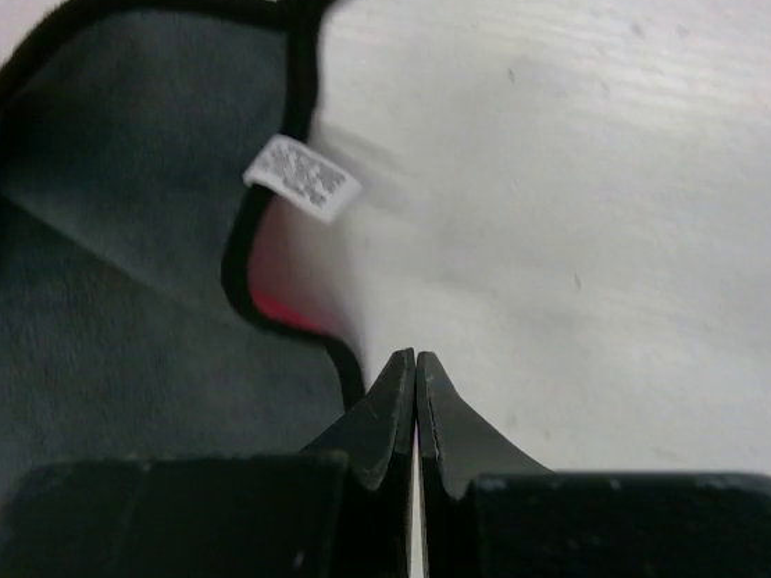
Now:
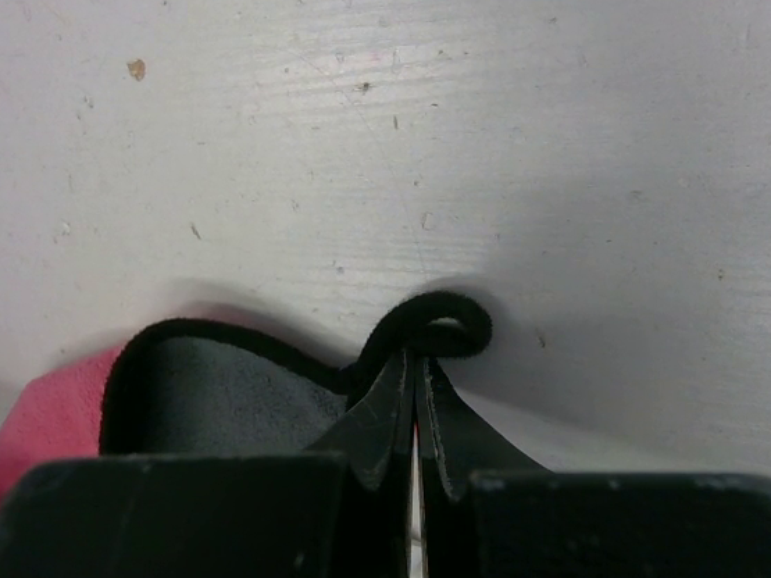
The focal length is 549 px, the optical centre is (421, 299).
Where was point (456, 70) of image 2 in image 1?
out of view
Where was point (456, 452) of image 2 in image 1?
on the gripper
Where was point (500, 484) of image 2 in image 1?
on the gripper
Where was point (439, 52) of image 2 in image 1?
out of view
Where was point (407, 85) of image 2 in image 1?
out of view
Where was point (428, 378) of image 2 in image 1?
on the gripper
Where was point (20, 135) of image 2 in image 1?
out of view
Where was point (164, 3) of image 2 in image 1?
out of view
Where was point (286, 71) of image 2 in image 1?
out of view
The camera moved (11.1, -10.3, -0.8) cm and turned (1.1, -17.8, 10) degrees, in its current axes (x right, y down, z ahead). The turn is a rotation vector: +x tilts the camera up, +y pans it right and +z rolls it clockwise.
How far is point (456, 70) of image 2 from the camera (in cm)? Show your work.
Match in image 1: out of view, so can't triangulate
Depth by eye: about 11.7 cm
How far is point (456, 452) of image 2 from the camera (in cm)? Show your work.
Match in image 1: it moves with the camera, so can't triangulate
Depth by eye: about 8.3 cm
